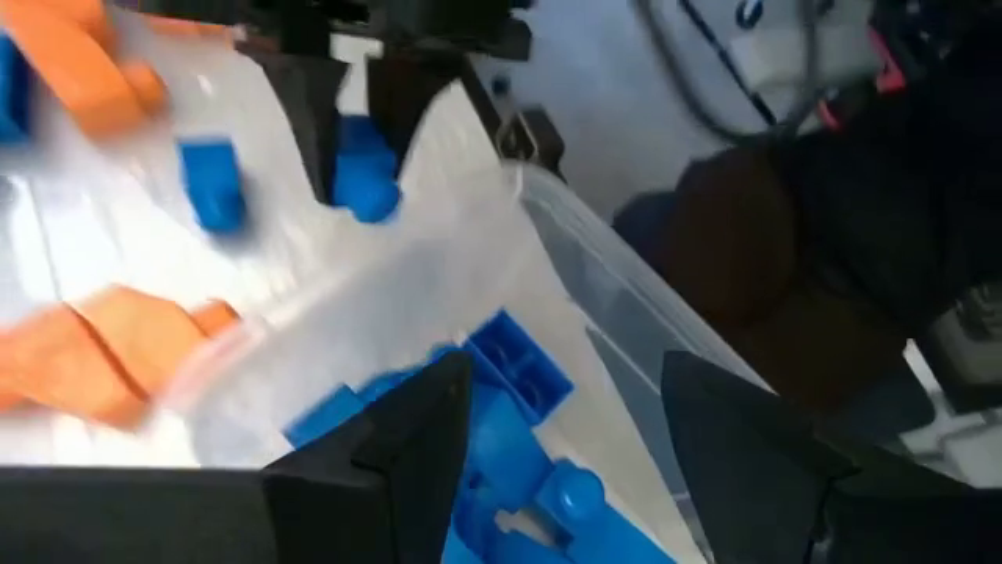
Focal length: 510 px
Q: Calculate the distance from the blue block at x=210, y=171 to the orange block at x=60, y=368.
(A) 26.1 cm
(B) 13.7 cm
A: B
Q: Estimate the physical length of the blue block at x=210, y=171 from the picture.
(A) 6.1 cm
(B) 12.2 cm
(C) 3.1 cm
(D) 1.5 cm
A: A
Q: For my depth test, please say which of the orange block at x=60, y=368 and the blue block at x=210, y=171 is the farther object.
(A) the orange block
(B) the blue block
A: B
